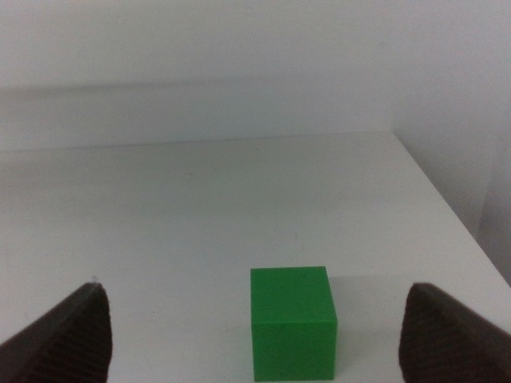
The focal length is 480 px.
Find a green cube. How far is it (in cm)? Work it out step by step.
Position in the image: (292, 302)
Opposite edges: (251, 324), (336, 323)
Span in the image = √((336 - 251)² + (324 - 323)²) = 85 px
Physical span ≈ 5.0 cm
Depth = focal length × physical span / span in the image = 480 × 5.0 / 85 = 28.2 cm
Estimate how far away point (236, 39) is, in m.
0.59
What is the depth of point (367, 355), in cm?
33.4
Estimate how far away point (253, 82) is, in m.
0.61
